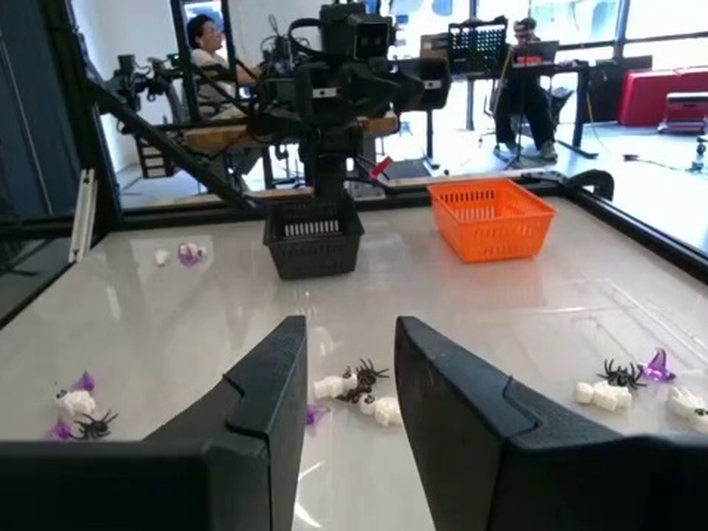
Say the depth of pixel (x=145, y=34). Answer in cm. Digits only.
296.0

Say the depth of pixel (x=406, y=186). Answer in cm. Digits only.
77.7

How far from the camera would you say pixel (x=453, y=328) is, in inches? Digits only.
17.3

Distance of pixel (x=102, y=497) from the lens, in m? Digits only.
0.034

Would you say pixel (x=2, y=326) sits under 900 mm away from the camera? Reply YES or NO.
YES

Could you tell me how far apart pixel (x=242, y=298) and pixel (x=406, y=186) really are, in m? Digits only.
0.371

